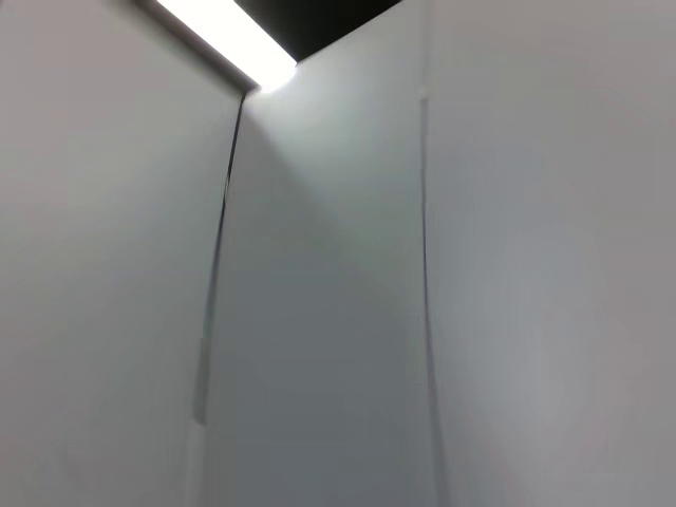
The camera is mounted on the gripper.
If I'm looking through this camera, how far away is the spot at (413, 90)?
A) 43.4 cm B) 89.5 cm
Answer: B) 89.5 cm
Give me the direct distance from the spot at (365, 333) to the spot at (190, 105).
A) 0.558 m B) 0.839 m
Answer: A) 0.558 m
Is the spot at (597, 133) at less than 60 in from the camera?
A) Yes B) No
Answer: A) Yes
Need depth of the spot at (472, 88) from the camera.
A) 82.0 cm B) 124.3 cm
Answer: A) 82.0 cm
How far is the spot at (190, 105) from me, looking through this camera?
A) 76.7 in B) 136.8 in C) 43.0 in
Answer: C) 43.0 in
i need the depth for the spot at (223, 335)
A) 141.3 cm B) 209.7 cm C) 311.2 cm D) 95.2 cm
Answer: D) 95.2 cm
